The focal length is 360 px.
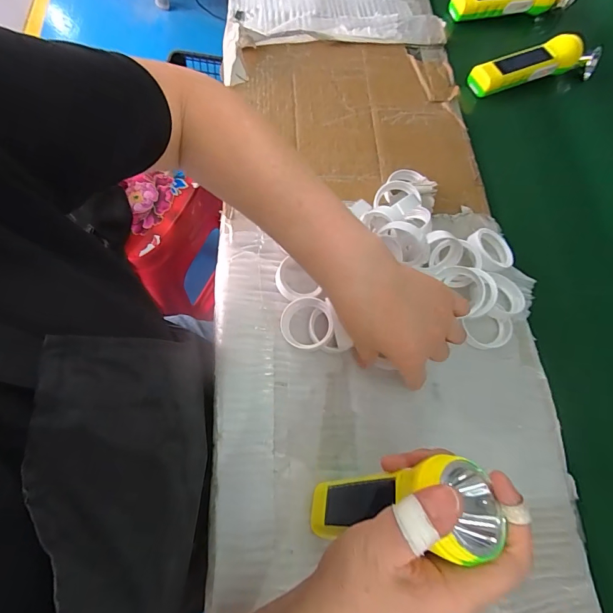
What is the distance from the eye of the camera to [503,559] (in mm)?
212

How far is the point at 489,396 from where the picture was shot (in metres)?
0.393

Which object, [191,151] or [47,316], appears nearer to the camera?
[47,316]

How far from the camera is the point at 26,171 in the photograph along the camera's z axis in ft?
0.543

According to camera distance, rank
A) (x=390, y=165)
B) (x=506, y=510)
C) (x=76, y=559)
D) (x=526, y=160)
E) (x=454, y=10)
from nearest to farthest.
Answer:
(x=76, y=559) → (x=506, y=510) → (x=390, y=165) → (x=454, y=10) → (x=526, y=160)

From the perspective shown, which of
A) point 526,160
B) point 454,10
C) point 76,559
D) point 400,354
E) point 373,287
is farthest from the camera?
point 526,160

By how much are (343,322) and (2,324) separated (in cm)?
21.6

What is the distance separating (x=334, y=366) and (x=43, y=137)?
306mm

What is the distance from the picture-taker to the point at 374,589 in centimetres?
21.4

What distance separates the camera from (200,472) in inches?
11.11

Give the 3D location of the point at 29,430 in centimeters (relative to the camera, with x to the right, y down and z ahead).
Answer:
(-12.7, 5.6, 16.0)

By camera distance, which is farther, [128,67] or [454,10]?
[454,10]

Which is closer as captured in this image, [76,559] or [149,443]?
[76,559]

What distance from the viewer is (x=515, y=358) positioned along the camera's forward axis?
404 millimetres

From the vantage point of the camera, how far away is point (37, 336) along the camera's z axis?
0.560 feet

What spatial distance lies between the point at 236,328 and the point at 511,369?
0.287m

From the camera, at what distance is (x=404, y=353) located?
0.955 ft

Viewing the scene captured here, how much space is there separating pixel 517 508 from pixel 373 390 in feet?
0.575

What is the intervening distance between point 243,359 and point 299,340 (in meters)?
0.061

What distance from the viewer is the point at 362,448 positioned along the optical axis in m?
0.367

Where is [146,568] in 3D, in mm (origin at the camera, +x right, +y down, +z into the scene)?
(-88, 141, 201)

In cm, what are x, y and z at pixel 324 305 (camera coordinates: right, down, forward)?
(1.6, -0.2, 37.4)
